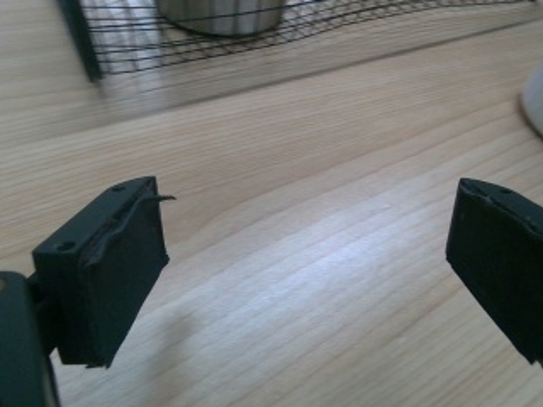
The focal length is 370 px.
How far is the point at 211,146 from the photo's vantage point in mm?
174

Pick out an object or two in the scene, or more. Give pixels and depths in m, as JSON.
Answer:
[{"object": "basket", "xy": [263, 43], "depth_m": 0.225}]

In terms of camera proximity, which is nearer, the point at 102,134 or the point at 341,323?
the point at 341,323

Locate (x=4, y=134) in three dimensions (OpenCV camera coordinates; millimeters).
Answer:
(-117, -30, 164)

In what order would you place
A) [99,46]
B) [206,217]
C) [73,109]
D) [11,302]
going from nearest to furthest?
[11,302], [206,217], [73,109], [99,46]

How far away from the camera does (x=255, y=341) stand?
0.418 ft

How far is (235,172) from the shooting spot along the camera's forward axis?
0.167 m

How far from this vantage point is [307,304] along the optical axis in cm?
13.7

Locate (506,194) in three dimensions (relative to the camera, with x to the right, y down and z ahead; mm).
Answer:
(55, -2, 84)

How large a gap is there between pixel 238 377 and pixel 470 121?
186 millimetres

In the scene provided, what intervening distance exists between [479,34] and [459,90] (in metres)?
0.080

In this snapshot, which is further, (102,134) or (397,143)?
(397,143)

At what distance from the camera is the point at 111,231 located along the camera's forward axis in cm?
7.6

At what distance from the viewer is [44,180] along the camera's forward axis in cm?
15.3

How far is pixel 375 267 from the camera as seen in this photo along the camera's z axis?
14.9 centimetres

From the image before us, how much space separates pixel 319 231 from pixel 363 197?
0.029 metres

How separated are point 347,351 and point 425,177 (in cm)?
9.6

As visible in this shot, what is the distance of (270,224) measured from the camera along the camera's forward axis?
0.505 ft
